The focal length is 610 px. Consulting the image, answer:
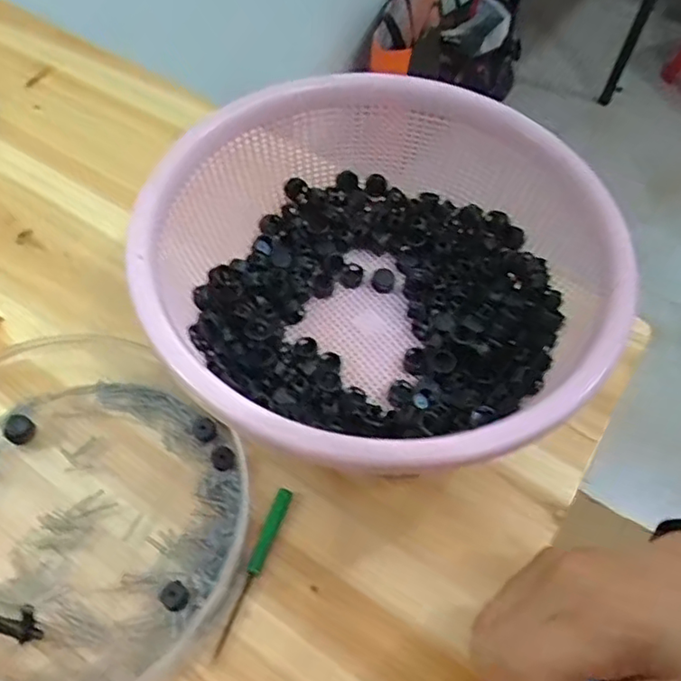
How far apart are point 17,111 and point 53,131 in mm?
44

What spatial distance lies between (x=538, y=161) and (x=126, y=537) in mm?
344

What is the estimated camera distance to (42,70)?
575 millimetres

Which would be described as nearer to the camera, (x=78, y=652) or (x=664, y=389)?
(x=78, y=652)

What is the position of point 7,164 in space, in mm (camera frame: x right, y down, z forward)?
(-281, -148, 517)

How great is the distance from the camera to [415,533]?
1.170 feet

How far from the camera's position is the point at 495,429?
28.2cm

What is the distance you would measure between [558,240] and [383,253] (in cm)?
12.4

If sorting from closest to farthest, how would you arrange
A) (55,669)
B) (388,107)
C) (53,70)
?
(55,669) → (388,107) → (53,70)

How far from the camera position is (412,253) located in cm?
44.9

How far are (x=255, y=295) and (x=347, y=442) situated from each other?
0.17 m

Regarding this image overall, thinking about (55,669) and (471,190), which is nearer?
(55,669)

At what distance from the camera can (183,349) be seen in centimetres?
30.6

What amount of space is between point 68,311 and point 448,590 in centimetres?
31.6

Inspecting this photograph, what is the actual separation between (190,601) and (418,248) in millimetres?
277

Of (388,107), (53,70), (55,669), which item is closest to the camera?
(55,669)

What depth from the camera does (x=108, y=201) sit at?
0.48 m

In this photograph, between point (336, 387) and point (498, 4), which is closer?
point (336, 387)

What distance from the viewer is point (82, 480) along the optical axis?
367 mm

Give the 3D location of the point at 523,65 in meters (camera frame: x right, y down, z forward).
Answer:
(0.559, -0.841, 1.870)

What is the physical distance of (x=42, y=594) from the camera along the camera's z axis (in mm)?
331

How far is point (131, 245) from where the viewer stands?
333 mm

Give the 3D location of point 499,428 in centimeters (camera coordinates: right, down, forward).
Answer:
(7.4, 4.1, 28.4)
